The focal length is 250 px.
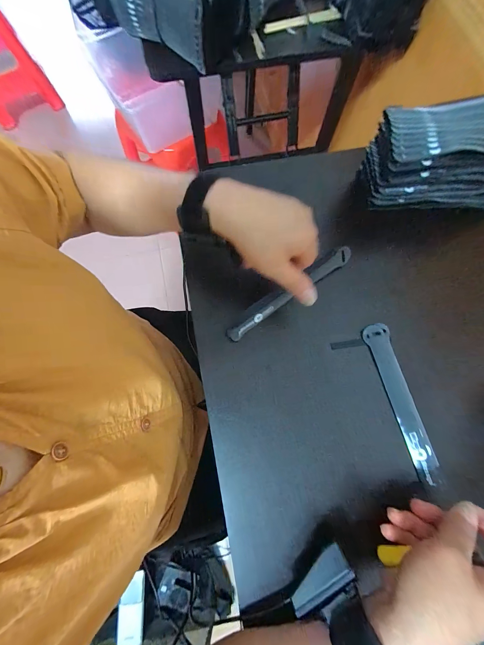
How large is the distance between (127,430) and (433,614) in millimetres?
287

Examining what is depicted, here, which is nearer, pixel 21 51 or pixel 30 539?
pixel 30 539

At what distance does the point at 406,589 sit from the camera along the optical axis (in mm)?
202

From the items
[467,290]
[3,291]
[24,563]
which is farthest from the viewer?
[467,290]

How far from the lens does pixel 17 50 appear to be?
1.135m

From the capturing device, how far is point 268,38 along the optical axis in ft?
1.549

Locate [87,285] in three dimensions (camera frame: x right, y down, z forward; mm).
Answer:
(-153, -37, 246)

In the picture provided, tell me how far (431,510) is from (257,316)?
0.272 m

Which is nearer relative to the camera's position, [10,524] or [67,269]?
[10,524]

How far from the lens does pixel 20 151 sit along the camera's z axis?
224 millimetres

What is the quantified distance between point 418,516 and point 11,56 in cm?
211.1

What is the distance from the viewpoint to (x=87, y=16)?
0.873 meters

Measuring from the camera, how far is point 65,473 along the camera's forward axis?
184mm

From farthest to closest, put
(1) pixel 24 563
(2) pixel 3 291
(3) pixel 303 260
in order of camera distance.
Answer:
(3) pixel 303 260 > (2) pixel 3 291 > (1) pixel 24 563

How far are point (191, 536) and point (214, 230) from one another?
48.0cm

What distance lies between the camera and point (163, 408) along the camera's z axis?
0.918ft

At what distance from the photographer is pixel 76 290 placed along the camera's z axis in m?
0.234

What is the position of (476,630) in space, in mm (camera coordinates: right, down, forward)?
(171, 225, 181)

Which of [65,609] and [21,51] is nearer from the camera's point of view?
[65,609]

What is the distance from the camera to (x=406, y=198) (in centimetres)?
35.8

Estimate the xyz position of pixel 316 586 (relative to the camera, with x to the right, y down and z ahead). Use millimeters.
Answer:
(70, 247, 232)

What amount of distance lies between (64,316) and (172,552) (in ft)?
1.961

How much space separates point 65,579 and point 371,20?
82.0 cm
